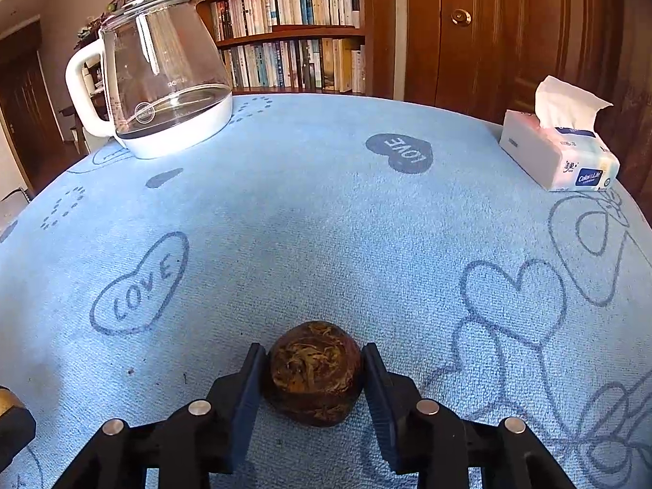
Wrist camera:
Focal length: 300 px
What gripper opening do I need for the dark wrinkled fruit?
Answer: The estimated width of the dark wrinkled fruit is 1.4 in.
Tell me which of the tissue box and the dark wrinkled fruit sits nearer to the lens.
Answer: Between the tissue box and the dark wrinkled fruit, the lens is nearest to the dark wrinkled fruit.
